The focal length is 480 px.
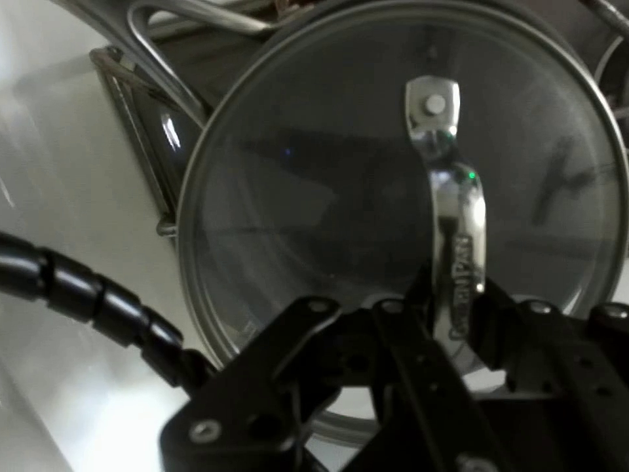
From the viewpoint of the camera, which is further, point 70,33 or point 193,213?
point 70,33

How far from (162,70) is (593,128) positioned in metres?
0.160

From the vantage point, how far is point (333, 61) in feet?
0.556

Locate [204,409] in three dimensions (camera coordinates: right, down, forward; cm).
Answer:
(-2.0, 3.2, 9.1)

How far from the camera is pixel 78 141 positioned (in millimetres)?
311

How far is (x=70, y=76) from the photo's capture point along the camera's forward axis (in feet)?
0.978

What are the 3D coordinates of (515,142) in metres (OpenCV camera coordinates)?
(0.077, -0.036, 0.178)

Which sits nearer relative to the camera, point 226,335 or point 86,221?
point 226,335

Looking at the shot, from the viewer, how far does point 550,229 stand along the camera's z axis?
18.9 cm

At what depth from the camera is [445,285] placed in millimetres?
142

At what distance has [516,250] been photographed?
7.50 inches

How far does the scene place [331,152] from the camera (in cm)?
18.1

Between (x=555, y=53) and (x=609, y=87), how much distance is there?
16.6 cm

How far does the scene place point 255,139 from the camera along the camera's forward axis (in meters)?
0.180

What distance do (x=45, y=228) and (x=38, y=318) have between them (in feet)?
0.225

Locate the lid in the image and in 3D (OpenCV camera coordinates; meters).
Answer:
[341,196], at (0.011, -0.015, 0.186)

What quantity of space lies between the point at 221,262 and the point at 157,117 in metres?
0.150

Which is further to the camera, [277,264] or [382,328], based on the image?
[277,264]
